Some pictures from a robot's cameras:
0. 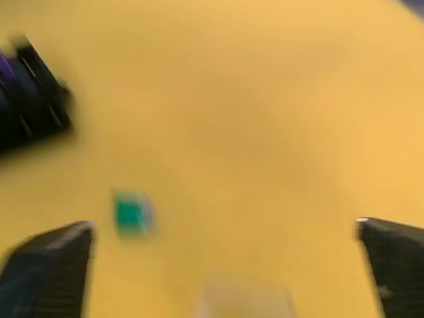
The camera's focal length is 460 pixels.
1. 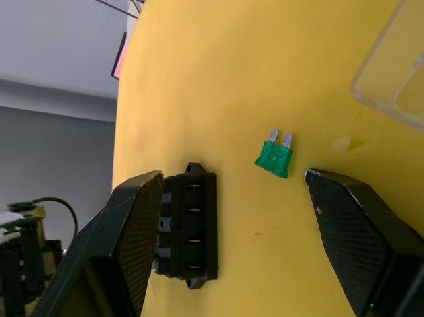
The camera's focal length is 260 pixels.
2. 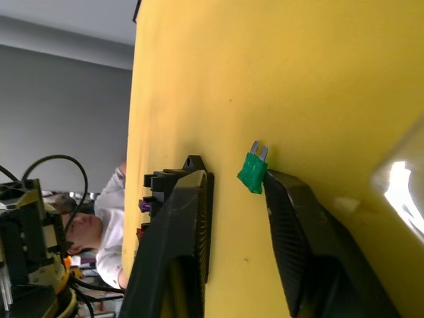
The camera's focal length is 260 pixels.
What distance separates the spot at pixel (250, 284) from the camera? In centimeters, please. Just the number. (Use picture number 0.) 18.5
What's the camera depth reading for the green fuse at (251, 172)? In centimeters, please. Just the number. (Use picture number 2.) 9.8
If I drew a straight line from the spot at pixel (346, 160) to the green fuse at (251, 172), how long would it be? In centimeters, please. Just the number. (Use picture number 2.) 3.5
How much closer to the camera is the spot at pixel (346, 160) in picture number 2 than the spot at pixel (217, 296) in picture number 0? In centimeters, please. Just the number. 11.0
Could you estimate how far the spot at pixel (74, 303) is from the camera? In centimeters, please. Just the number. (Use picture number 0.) 8.4
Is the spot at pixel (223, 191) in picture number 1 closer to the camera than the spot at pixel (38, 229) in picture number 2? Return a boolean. true
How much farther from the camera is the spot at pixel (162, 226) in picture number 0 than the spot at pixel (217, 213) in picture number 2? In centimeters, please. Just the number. 6.5
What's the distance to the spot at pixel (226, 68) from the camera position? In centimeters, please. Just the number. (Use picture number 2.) 13.6
